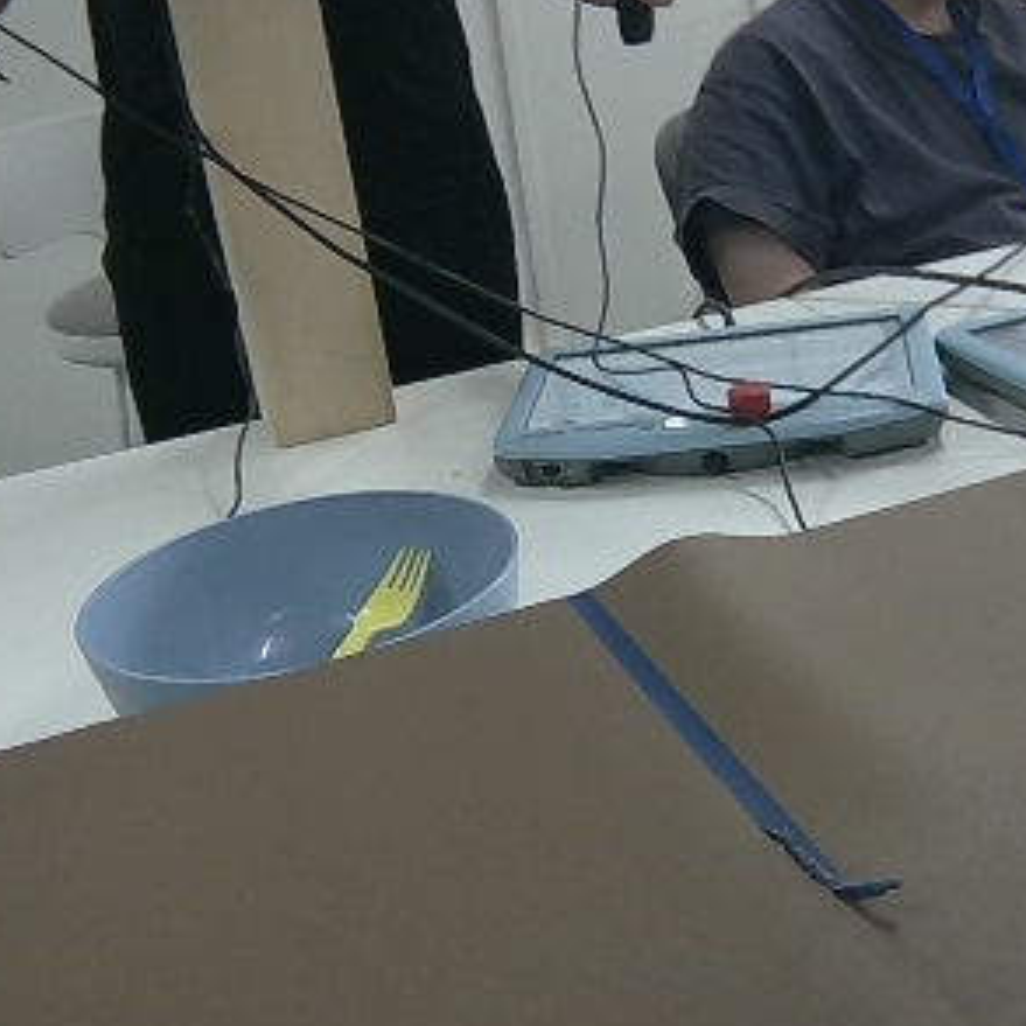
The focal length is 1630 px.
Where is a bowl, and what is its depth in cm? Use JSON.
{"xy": [239, 604], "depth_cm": 78.2}
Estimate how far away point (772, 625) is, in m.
0.602
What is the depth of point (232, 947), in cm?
46.4
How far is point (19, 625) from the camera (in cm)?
95.4
